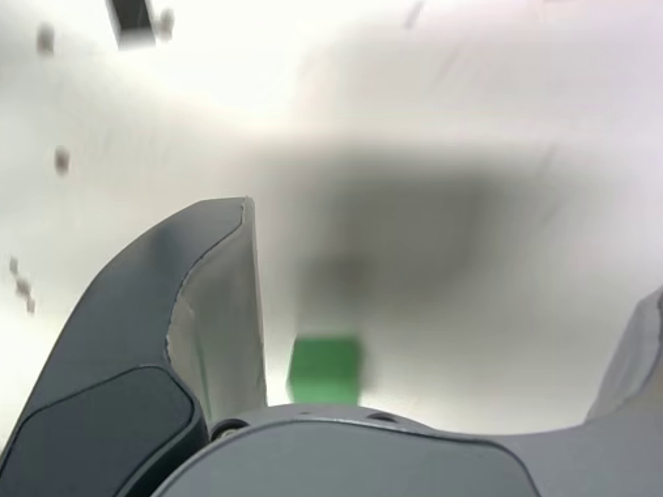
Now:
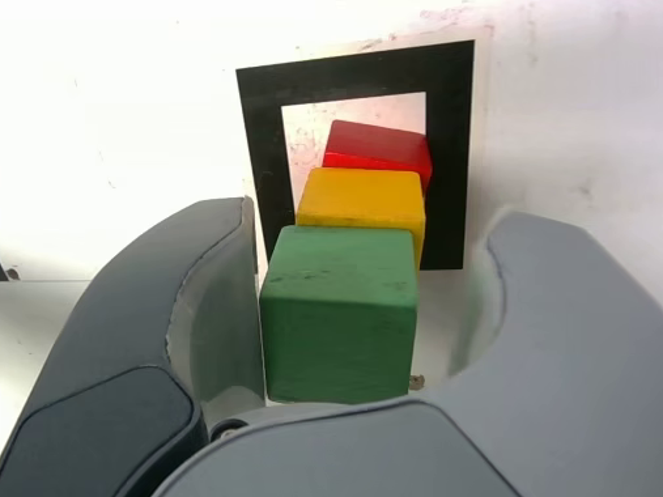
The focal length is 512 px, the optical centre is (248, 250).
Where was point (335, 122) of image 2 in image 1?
out of view
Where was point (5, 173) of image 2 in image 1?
out of view
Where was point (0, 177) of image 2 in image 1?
out of view
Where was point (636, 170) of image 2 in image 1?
out of view
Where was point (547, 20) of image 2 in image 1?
out of view
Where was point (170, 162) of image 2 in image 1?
out of view
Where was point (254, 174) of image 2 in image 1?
out of view
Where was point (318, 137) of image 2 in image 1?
out of view
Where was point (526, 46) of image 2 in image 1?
out of view
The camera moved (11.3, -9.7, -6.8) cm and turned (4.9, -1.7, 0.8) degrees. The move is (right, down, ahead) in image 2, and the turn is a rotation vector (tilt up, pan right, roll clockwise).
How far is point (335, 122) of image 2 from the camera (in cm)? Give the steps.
Match in image 1: out of view, so can't triangulate
Depth ~ 22.4 cm
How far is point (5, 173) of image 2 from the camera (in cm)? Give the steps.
Match in image 1: out of view, so can't triangulate
Depth ~ 27.9 cm
